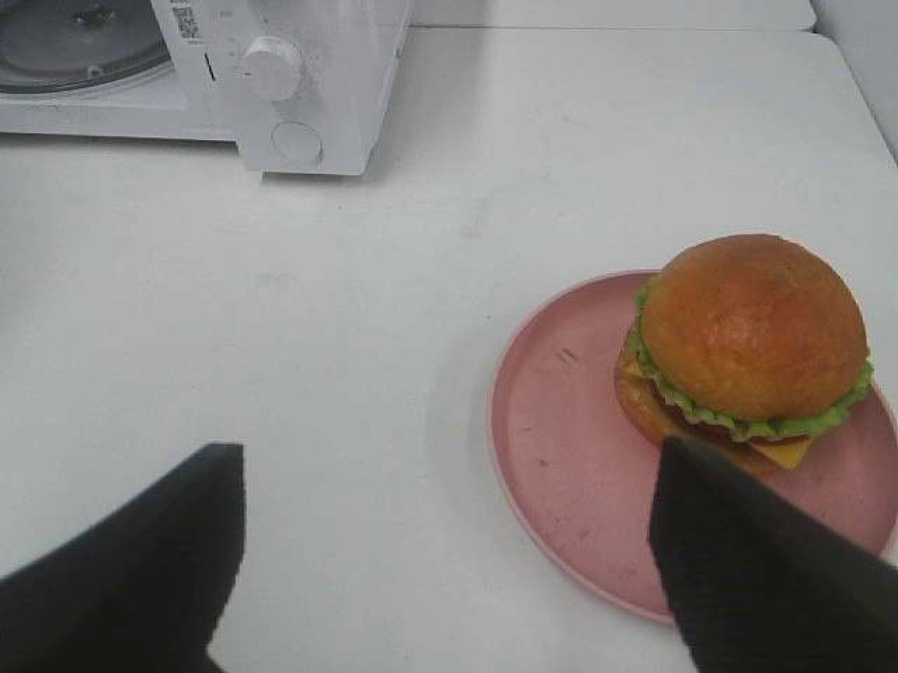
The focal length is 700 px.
Suppose you drive the end effector forward by 770 mm. Would you still come up short of the microwave @ <302, 69>? True or false?
=> false
Looking down from my wrist, is the pink plate @ <561, 421> off to my left? True or false?
=> false
Can you tell me the distance from the gripper's fingers to the burger @ <749, 328> in millimeters?
=> About 239 mm from the burger @ <749, 328>.
Which way is the microwave @ <302, 69> from the gripper, left or right?
=> Hmm, left.
In the gripper's camera frame: up or down to point at the microwave @ <302, 69>?
=> Go up to aim at the microwave @ <302, 69>.
What is the remaining forward travel for the fingers to reach the pink plate @ <561, 421> in millimeters?
=> 249 mm.
